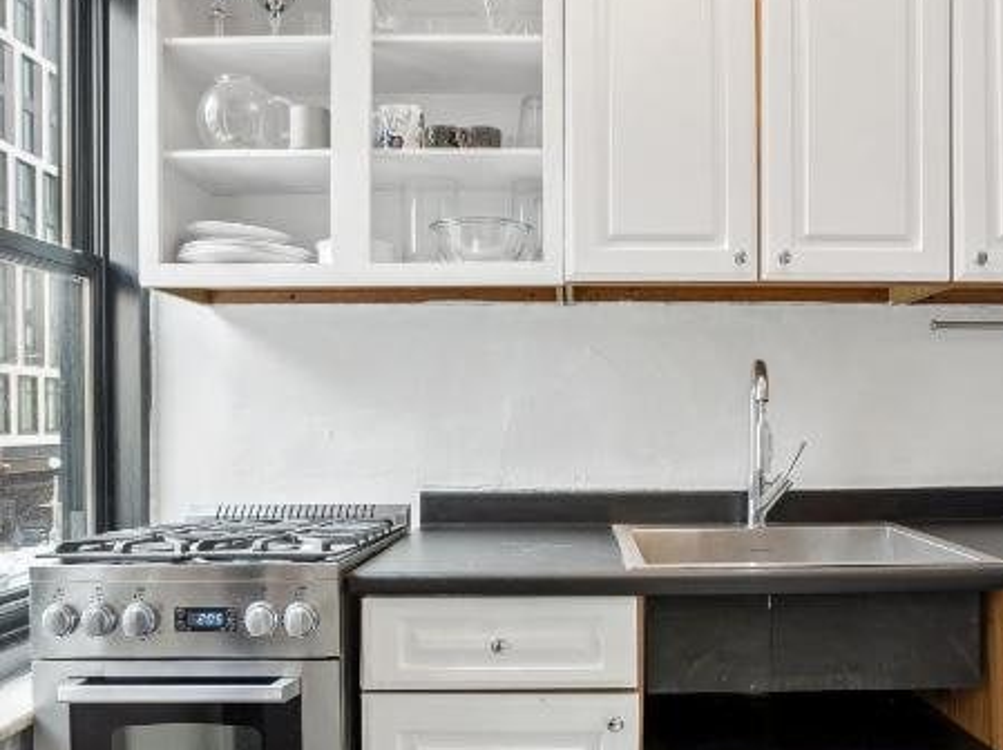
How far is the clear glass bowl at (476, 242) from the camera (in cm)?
200.4
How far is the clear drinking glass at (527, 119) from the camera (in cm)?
207.4
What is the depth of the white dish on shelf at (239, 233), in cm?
202.3
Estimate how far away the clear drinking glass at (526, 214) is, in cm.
221.9
